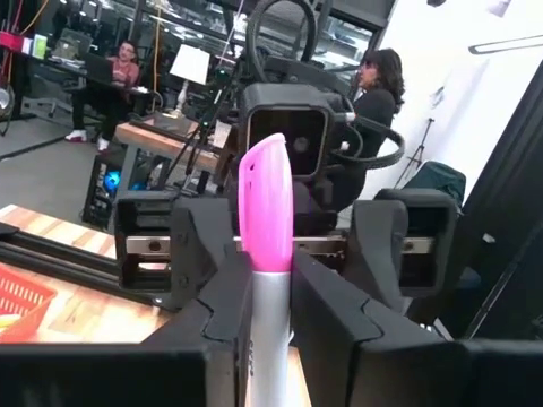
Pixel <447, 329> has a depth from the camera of 2.66 m.
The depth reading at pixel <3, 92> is 3.41 m.
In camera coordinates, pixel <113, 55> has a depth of 3.48 m.
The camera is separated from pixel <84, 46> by 3.65 m.
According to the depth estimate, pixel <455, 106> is 3.97 m from the camera.
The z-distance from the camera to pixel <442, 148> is 4.09 m.
